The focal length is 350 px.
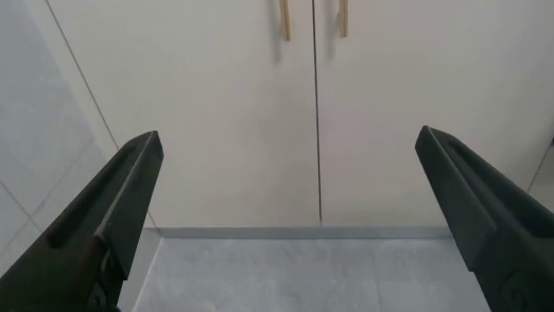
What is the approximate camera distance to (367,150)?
66.6 cm

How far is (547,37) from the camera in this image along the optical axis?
516 mm

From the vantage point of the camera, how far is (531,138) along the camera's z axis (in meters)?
0.634

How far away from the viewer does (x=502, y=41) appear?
523 mm

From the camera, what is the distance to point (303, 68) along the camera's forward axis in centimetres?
56.5

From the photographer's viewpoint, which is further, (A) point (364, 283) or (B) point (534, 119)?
(A) point (364, 283)

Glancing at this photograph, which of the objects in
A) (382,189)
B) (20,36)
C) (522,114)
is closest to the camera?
(20,36)

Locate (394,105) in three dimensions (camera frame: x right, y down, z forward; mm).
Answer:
(202, -87, 601)

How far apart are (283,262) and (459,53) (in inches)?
23.71

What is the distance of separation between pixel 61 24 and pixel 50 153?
0.211m

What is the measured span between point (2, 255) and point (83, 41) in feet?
1.139

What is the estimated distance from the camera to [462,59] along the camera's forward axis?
0.545 metres

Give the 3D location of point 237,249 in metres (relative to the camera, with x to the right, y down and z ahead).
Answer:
(-0.108, 0.250, 0.906)

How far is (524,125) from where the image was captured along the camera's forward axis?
617 millimetres

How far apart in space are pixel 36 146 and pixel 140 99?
0.183 m

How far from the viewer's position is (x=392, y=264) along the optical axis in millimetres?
830

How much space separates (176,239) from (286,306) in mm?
367

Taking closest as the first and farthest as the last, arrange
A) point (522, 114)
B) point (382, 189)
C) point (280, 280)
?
1. point (522, 114)
2. point (382, 189)
3. point (280, 280)

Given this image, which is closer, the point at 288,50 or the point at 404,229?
the point at 288,50

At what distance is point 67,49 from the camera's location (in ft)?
1.823

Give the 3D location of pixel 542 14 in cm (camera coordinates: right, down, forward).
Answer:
(38.0, -20.3, 49.6)

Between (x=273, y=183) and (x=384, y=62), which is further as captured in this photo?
(x=273, y=183)

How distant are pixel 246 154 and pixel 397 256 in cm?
46.2
